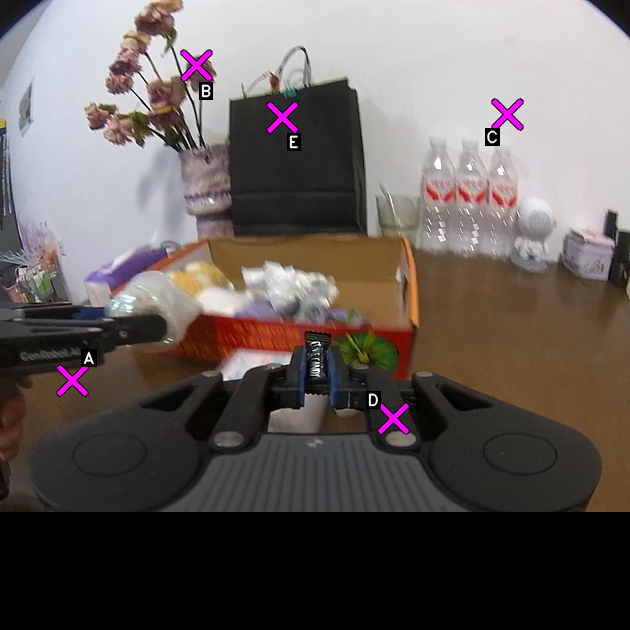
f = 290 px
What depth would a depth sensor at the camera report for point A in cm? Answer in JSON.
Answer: {"estimate_cm": 24.7}
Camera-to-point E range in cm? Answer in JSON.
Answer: {"estimate_cm": 46.7}
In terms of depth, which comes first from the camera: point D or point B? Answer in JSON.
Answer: {"estimate": "point D"}
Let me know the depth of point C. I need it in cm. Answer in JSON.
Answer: {"estimate_cm": 40.3}
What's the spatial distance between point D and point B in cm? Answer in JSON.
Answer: {"estimate_cm": 58.9}
